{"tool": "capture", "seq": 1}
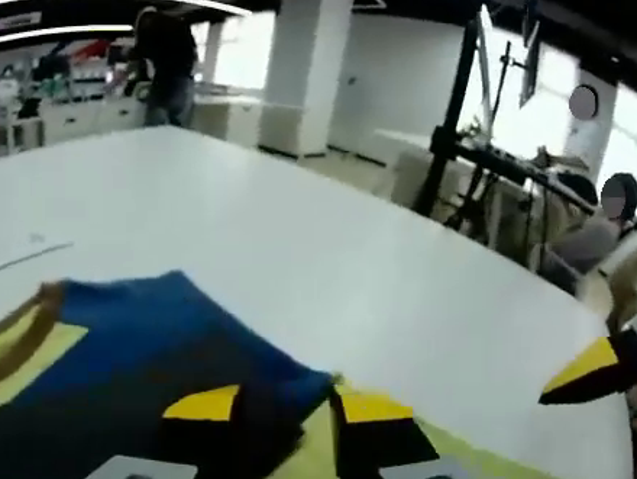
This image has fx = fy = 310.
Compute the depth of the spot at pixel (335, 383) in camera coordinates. Estimated at 16.7 centimeters.
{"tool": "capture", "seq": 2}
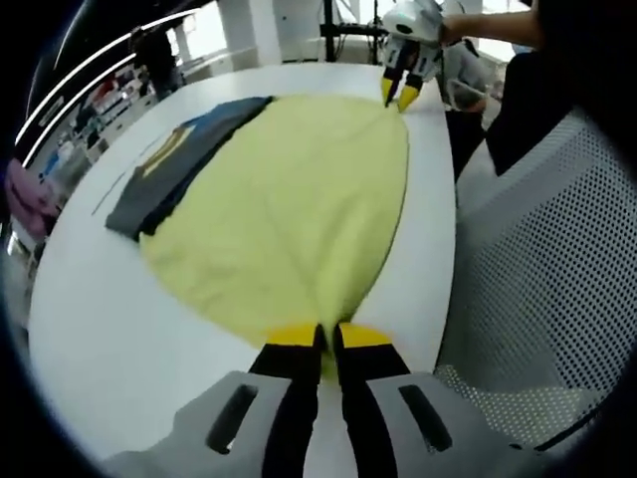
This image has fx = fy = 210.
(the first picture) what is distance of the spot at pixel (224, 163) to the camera 53.8 centimeters, roughly.
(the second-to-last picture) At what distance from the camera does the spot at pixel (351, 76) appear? It's about 442.6 centimeters away.
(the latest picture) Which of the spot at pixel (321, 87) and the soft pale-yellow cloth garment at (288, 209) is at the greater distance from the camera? Probably the spot at pixel (321, 87).
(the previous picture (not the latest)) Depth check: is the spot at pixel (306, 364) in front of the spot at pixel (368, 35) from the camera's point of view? yes
